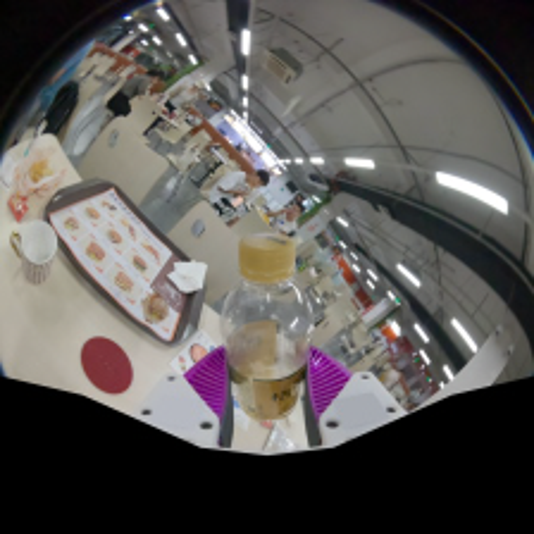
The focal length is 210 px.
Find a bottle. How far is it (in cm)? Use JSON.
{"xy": [265, 320], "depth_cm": 9.2}
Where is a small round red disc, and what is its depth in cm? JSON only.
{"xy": [113, 370], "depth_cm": 20.6}
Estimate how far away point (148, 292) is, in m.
0.37
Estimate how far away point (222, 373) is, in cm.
10.0
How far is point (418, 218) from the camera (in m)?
2.98
